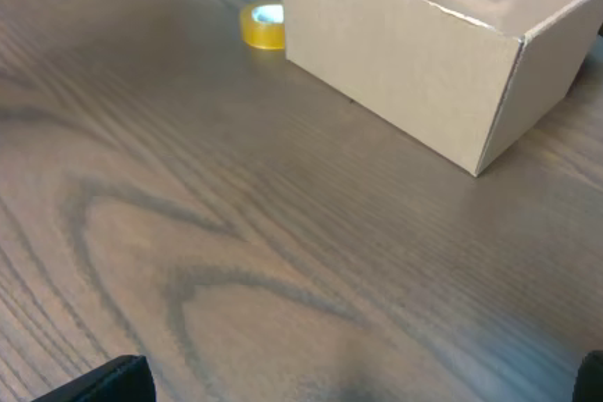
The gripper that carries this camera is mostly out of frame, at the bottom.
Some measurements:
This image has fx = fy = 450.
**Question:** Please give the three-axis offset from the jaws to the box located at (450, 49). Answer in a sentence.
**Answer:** The displacement from the fingertips to the box located at (450, 49) in the end-effector frame is 2.1 inches right, 2.1 inches up and 8.2 inches forward.

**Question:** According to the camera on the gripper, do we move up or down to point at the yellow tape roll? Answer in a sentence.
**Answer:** To point straight at the yellow tape roll, the robot's hand shifts in its camera picture up.

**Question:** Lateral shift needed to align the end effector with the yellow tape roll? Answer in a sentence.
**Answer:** The off-center distance of the yellow tape roll from the gripper centerline is 3.3 inches left.

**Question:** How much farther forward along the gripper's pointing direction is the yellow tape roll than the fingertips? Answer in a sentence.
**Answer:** Only counting the approach direction, the yellow tape roll is forward of the fingertip plane by 13.3 inches.

